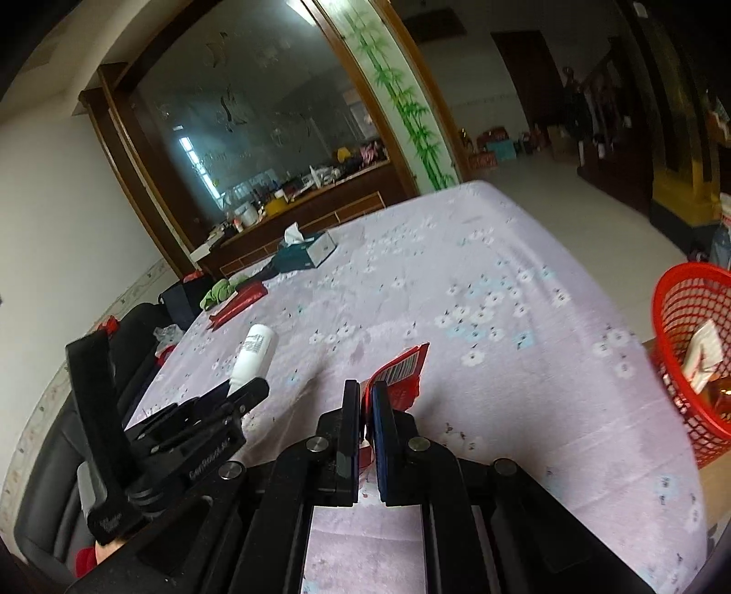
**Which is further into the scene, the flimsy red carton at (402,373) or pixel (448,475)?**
the flimsy red carton at (402,373)

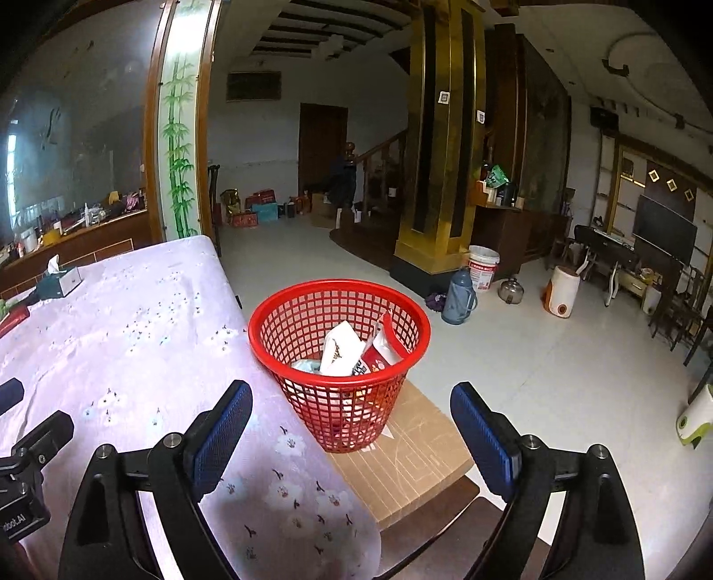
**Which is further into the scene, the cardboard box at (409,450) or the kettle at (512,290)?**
the kettle

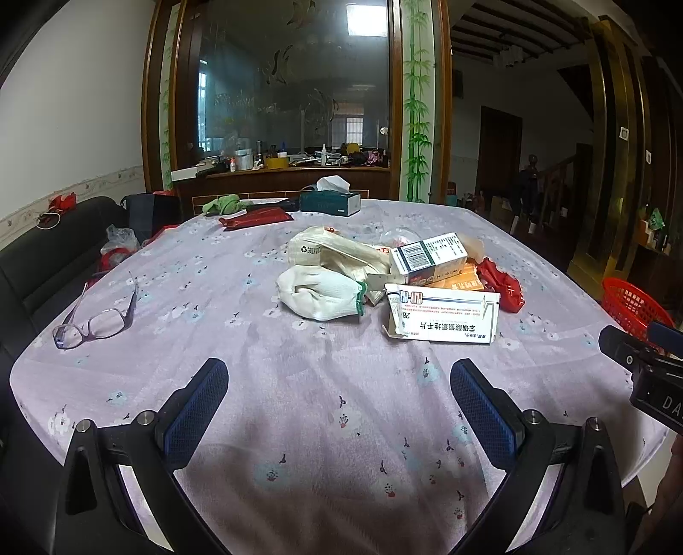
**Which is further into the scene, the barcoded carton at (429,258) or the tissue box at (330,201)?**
the tissue box

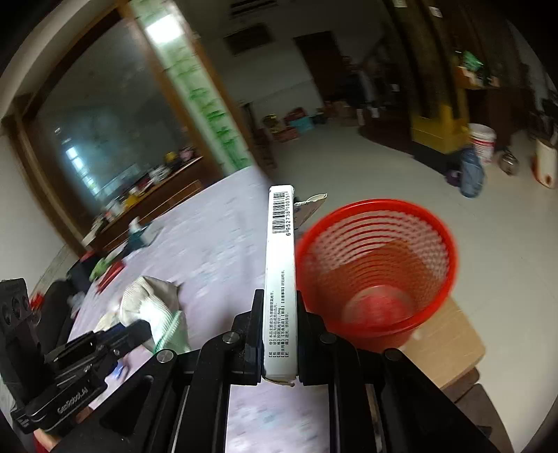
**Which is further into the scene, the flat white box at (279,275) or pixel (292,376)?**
the flat white box at (279,275)

